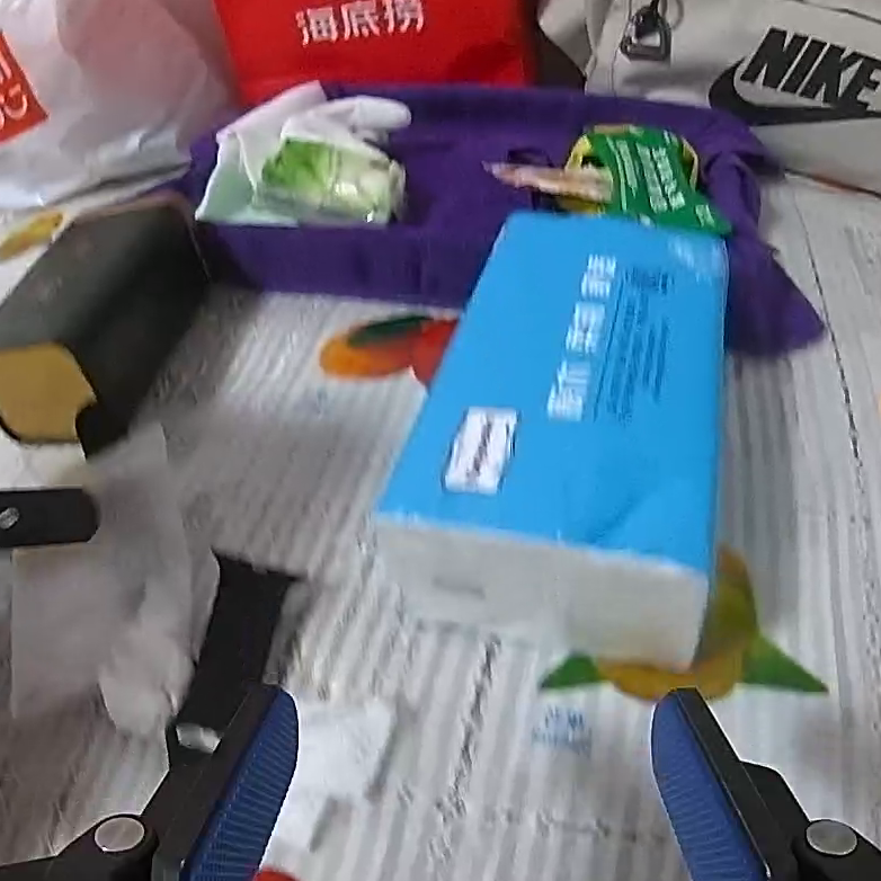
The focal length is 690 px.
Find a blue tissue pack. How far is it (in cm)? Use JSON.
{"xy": [551, 494], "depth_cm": 17.3}
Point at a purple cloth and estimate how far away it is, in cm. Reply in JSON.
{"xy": [433, 255], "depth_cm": 29.6}
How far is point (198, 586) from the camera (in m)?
0.234
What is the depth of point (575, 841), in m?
0.173
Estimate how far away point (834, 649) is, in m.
0.198
